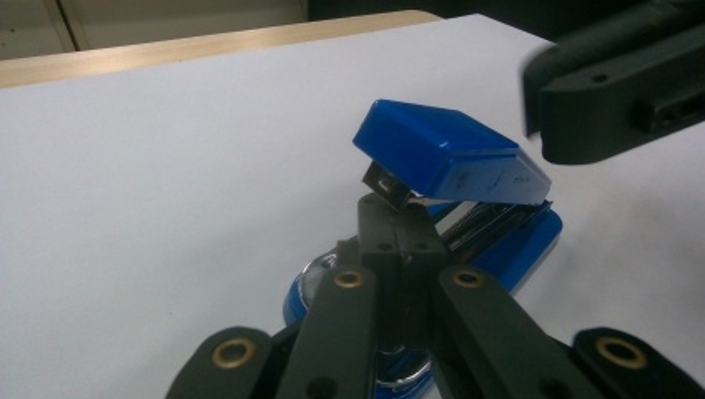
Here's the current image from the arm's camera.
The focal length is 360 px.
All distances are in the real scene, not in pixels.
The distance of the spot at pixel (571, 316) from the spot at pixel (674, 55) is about 10.6 centimeters.
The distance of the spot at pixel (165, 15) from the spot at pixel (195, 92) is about 127.4 centimeters.
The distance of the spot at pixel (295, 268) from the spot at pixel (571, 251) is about 13.4 centimeters.
